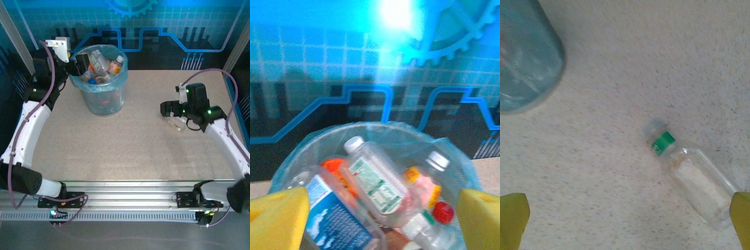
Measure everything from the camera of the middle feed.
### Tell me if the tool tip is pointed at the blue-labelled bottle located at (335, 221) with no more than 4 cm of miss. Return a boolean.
False

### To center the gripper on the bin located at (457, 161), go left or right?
Right for the bin located at (457, 161).

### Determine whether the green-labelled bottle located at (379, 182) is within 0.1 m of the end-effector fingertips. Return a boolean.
False

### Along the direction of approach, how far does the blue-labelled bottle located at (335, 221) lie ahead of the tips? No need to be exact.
Roughly 0.06 m.

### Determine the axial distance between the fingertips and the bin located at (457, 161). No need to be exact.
Close to 0.17 m.

